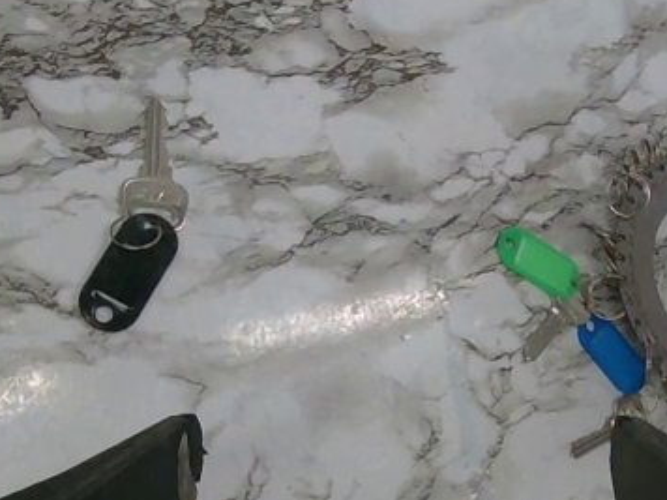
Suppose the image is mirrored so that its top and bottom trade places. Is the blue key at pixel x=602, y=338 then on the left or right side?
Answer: right
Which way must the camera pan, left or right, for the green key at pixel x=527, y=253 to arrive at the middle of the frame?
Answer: right
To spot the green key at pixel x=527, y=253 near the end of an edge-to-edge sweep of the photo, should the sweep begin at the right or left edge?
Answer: left
